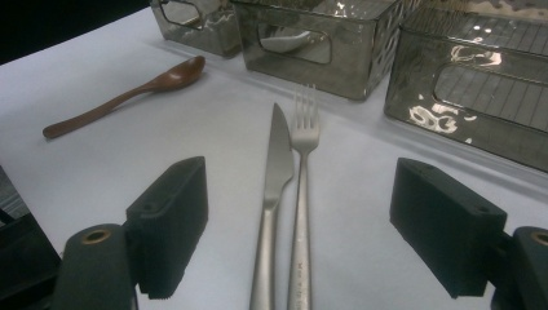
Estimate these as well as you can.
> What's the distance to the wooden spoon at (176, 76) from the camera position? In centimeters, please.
About 31.4 cm
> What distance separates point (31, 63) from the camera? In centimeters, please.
About 41.2 cm
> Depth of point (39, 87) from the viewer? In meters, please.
About 0.360 m
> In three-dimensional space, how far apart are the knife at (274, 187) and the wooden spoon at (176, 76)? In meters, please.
About 0.191 m
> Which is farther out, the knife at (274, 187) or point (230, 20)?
Point (230, 20)
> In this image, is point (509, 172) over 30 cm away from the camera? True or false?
False
